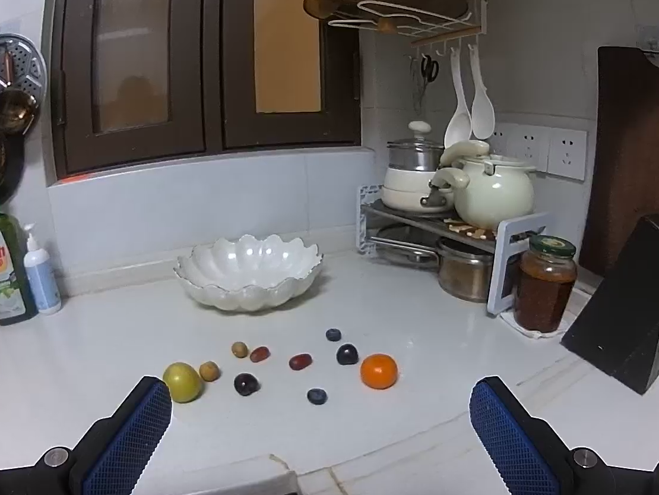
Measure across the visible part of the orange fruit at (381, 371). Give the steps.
Physical size ≈ 4.5 cm
Edge pixels: (360, 371), (397, 371)
Size in pixels = 397 - 360 = 37 px
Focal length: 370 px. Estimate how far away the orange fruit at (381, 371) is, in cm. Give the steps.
Depth = focal length · physical size / size in pixels = 370 · 4.5 / 37 = 45.0 cm
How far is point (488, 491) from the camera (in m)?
0.276
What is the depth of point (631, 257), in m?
0.369
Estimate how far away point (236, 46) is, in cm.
72.8
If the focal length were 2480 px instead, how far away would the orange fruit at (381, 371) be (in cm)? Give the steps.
Depth = focal length · physical size / size in pixels = 2480 · 4.5 / 37 = 301.6 cm
